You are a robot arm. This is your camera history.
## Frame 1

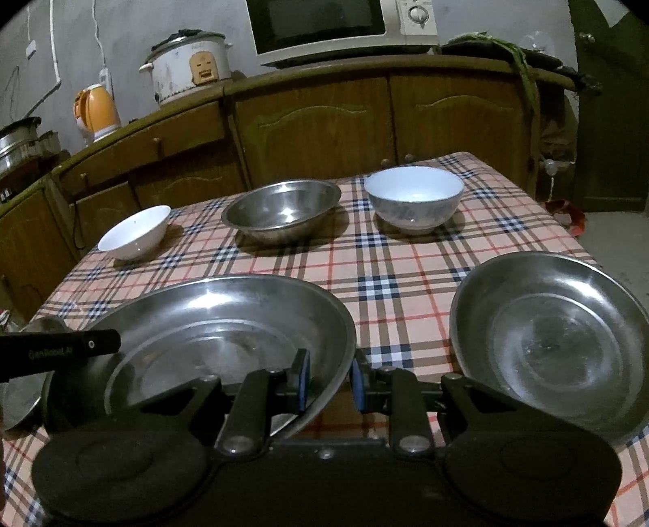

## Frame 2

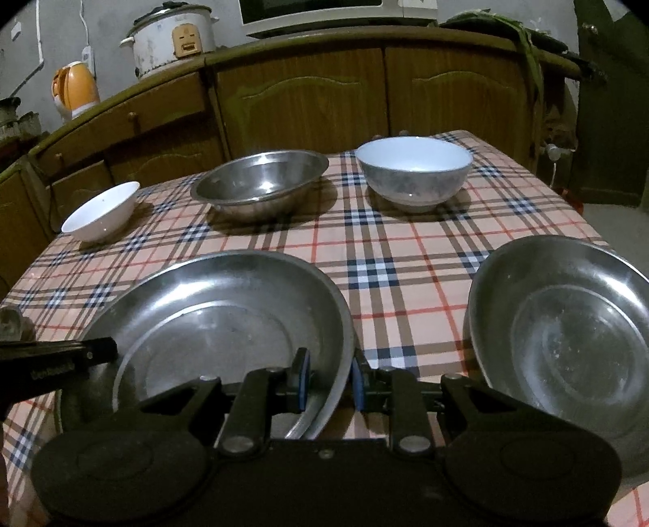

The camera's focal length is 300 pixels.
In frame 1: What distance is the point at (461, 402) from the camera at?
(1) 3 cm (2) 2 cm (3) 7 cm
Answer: 3
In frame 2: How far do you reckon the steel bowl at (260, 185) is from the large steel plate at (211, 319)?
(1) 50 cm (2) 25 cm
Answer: 2
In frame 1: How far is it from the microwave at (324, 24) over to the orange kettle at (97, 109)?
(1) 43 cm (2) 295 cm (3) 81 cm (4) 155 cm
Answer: 3
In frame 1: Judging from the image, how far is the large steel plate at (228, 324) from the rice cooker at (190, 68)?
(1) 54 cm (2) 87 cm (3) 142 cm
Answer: 2
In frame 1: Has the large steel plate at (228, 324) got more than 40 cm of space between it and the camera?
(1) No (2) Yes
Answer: 1
